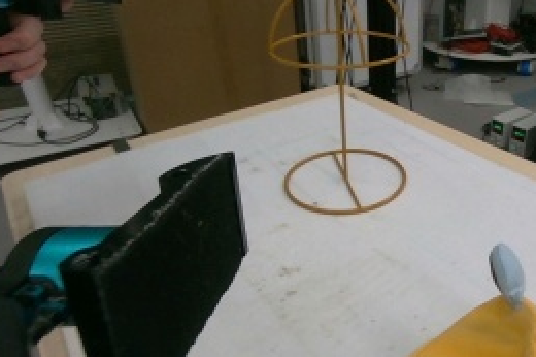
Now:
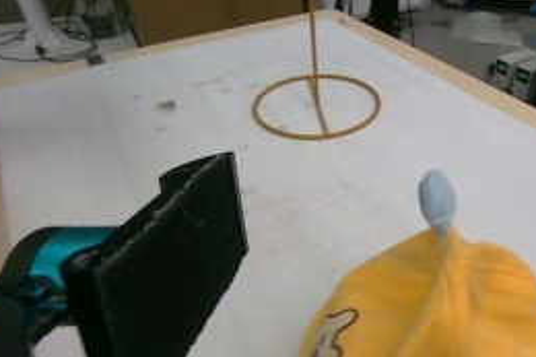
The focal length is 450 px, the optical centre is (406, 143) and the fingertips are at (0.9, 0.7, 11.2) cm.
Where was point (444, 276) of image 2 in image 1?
out of view
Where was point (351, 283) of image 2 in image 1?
out of view
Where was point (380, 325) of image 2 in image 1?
out of view
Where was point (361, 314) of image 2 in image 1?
out of view
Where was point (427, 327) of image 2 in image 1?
out of view
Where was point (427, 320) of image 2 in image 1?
out of view
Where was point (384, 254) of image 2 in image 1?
[455, 327]
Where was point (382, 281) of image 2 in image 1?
[460, 355]
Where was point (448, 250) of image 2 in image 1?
[532, 321]
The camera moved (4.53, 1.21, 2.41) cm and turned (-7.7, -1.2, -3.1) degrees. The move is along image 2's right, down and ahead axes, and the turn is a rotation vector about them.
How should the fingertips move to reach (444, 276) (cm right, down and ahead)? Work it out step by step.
In image 1: out of view, so can't triangulate
Depth: about 19.8 cm
Right of the camera = (x - centre x) * depth / focal length = (444 - 406) * 19.8 / 450 = 1.7 cm
Down from the camera = (y - centre y) * depth / focal length = (276 - 143) * 19.8 / 450 = 5.9 cm
Offset = (right, down, depth) - fingertips = (1.7, 5.9, 19.8) - (0.9, 0.7, 11.2) = (0.8, 5.2, 8.6) cm
Is that point where the fingertips would close? no
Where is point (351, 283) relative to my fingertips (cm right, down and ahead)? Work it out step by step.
In image 1: out of view, so can't triangulate
Depth: about 26.0 cm
Right of the camera = (x - centre x) * depth / focal length = (351 - 406) * 26.0 / 450 = -3.2 cm
Down from the camera = (y - centre y) * depth / focal length = (283 - 143) * 26.0 / 450 = 8.1 cm
Offset = (right, down, depth) - fingertips = (-3.2, 8.1, 26.0) - (0.9, 0.7, 11.2) = (-4.1, 7.4, 14.8) cm
Is that point where the fingertips would close? no
